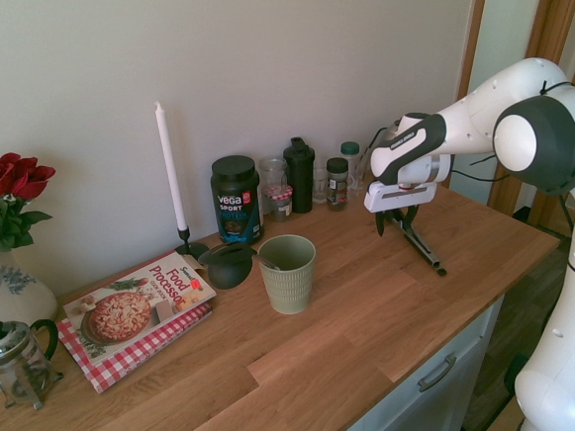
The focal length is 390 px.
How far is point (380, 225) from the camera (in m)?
1.047
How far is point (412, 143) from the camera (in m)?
0.726
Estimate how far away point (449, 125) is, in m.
0.656
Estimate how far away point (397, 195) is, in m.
1.001
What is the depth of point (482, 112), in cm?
58.4
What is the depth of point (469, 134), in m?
0.631
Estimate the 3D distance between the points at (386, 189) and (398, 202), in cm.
6.4
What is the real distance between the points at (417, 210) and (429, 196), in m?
0.051
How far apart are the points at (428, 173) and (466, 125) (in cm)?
21.6
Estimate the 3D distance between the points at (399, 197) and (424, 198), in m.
0.081
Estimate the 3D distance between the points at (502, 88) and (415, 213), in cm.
55.9
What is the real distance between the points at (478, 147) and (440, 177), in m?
0.210
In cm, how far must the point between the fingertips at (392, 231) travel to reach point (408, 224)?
4.8
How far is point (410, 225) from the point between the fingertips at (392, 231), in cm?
5.2
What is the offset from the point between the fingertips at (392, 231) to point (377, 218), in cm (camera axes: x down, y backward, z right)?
-3.9, 4.5, -5.0
